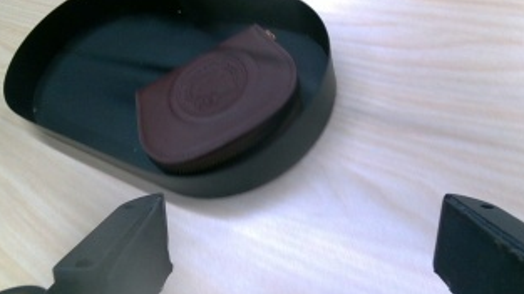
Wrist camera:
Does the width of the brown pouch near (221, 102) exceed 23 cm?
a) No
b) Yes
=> a)
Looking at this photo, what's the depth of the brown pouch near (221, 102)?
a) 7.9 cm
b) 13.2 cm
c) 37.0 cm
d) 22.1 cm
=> d)
